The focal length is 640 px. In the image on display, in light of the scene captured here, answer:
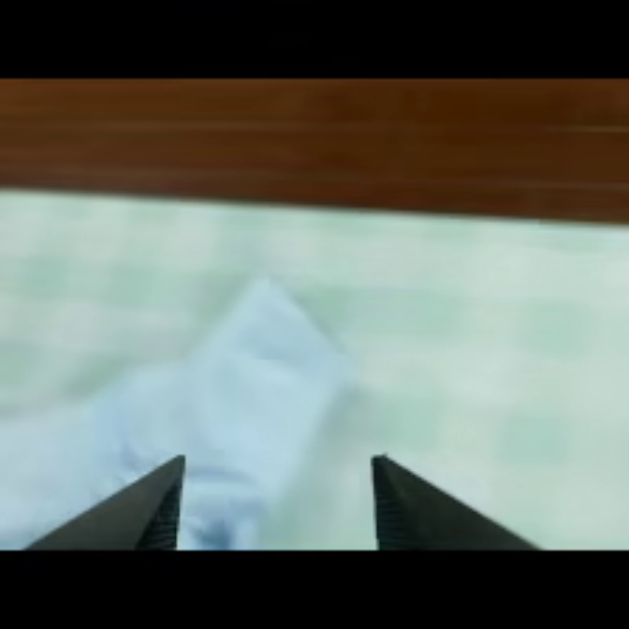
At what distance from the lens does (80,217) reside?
0.507 m

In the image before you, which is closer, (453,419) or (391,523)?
(391,523)

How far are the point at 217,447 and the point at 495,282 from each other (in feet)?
0.698

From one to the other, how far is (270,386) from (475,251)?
0.163 m

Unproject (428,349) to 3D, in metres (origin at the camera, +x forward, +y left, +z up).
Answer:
(0.417, -0.101, 0.000)

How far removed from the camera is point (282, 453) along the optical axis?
0.423 meters

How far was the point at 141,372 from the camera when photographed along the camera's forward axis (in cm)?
45.8

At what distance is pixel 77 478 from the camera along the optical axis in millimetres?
450

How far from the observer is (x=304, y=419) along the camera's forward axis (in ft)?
1.391

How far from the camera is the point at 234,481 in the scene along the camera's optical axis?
1.398ft

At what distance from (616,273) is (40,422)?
400 mm

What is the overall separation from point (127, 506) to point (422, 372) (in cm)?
29.4

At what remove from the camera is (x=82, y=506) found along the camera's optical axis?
444 millimetres

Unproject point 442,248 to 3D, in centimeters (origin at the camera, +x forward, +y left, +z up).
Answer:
(43.1, -11.3, 6.8)

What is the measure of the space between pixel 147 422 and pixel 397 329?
18.3 cm

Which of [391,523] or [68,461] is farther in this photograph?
[68,461]

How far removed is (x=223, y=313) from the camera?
45.7cm

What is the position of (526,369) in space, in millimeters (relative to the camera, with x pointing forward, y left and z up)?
(401, -158, -12)

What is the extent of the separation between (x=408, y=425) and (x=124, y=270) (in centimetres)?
23.7

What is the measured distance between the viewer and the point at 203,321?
459mm
